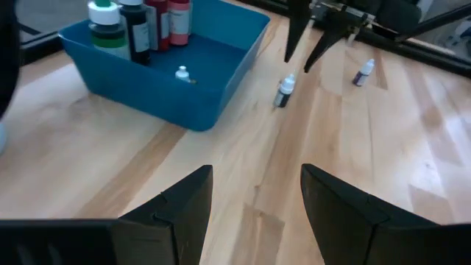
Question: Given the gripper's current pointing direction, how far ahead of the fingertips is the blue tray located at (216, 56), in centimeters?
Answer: Roughly 33 cm.

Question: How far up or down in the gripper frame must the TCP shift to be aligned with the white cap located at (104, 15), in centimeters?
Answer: The TCP, moving up or down in the end effector's frame to center on the white cap located at (104, 15), needs to go 9 cm up.

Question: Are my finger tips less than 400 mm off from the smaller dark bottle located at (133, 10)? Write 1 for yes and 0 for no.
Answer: 1

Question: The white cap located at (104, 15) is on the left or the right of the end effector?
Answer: For the white cap located at (104, 15), it's left.

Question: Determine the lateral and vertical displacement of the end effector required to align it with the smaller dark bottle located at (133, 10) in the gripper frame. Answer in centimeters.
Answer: Go 14 cm to the left and 10 cm up.

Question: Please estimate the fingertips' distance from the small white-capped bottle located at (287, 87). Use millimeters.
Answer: I'd put it at 236 mm.

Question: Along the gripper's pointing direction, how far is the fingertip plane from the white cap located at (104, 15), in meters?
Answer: Looks like 0.17 m.

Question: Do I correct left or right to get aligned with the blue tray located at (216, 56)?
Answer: Left for the blue tray located at (216, 56).

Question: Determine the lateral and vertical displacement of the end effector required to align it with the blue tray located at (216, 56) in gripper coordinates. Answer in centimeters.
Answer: To line the gripper up with the blue tray located at (216, 56) in its own frame, it should move 5 cm to the left and 4 cm up.

